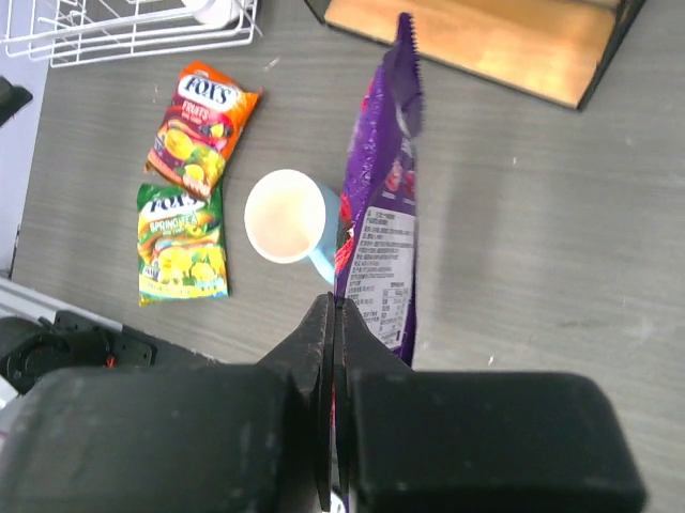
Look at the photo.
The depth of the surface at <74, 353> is 20.3 in.
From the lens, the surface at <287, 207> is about 16.1 in away.
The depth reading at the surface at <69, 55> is 24.8 in.
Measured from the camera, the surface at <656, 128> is 14.1 in away.
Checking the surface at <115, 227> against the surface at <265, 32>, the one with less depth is the surface at <265, 32>.
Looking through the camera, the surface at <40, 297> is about 25.6 in away.
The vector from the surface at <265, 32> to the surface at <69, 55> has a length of 13.6 in.
